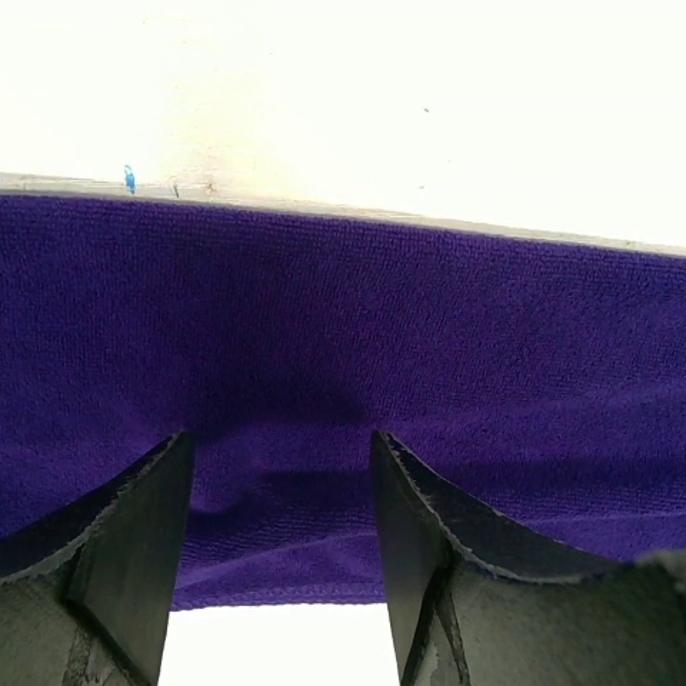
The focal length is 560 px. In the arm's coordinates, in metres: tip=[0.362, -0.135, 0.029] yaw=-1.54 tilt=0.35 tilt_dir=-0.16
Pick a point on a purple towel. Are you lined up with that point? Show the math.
Purple towel: pixel (36, 336)
Spot straight below the gripper: (281, 420)
Offset right in the image ≈ -0.058 m
Offset up in the image ≈ 0.031 m
Image right, in the arm's axes = (cos(yaw), sin(yaw)) = (cos(-1.54), sin(-1.54)) = (0.031, -1.000)
Image up, in the arm's axes = (-sin(yaw), cos(yaw)) = (1.000, 0.031)
Move = offset right · image right + offset up · image up = -0.058 · (0.031, -1.000) + 0.031 · (1.000, 0.031) = (0.029, 0.059) m
Goal = tip + move = (0.362, -0.135) + (0.029, 0.059) = (0.391, -0.076) m
Distance to move = √(0.029² + 0.059²) = 0.066 m
Lined up (within 0.02 m)? 0.066 ≥ 0.02, so no
